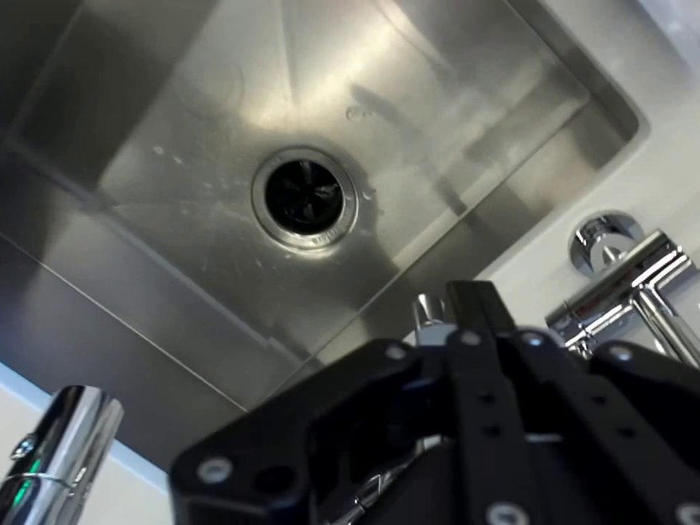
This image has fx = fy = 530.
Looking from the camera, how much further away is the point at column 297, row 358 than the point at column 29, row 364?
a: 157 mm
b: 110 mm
b: 110 mm
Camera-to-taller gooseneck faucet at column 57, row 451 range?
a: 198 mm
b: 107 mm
a: 198 mm
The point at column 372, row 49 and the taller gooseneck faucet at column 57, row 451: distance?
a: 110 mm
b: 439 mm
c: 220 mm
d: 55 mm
b: 439 mm
